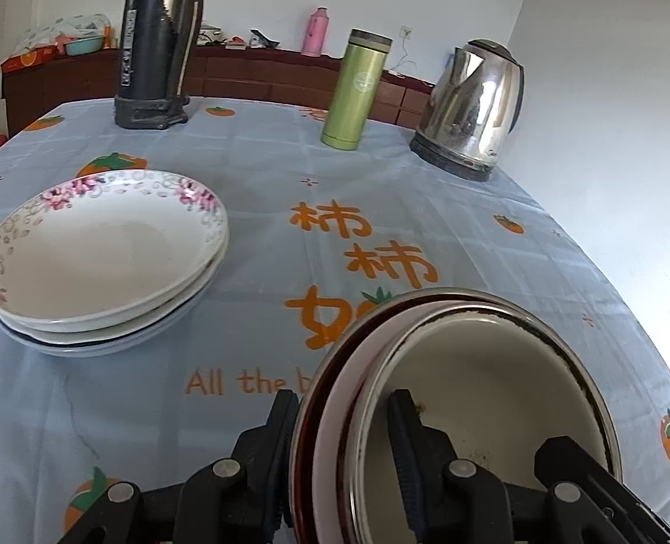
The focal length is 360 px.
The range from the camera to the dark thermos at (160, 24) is 14.3 inches.
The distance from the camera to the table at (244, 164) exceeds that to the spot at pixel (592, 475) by 13.0 inches.
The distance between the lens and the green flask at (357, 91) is 18.4 inches.
